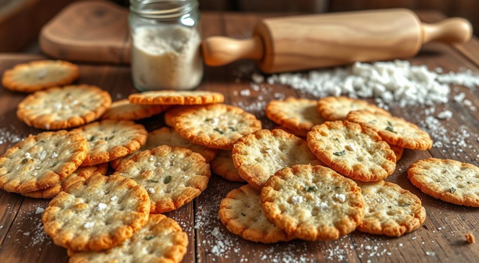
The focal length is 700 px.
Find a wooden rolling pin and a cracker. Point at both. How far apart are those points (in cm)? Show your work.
Wooden rolling pin: at (334, 39), depth ≈ 68.8 cm
Cracker: at (96, 213), depth ≈ 48.8 cm
Gap across the image ≈ 24.2 cm
Depth gap = 68.8 − 48.8 = 20.0 cm
Total distance = √(gap across the image² + depth gap²) = √(24.2² + 20.0²) = 31.4 cm
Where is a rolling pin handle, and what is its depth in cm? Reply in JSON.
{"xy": [230, 49], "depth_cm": 66.8}
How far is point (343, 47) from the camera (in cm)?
69.1
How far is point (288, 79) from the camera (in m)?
0.690
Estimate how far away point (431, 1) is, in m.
0.900
